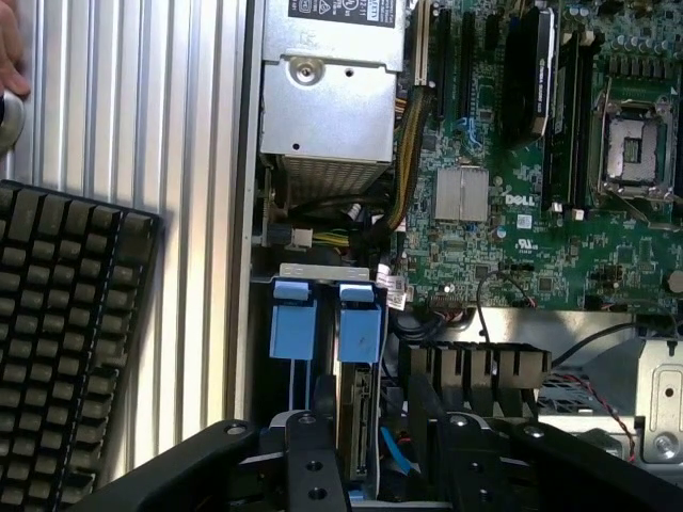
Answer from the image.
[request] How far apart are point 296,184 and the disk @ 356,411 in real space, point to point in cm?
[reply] 14.3 cm
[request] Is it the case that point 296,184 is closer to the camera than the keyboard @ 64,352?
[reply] Yes
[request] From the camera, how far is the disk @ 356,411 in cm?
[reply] 21.7 cm
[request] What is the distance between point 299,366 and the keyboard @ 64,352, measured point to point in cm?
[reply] 20.9 cm
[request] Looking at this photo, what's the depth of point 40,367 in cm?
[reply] 31.8 cm
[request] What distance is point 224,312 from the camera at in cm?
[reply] 36.2 cm
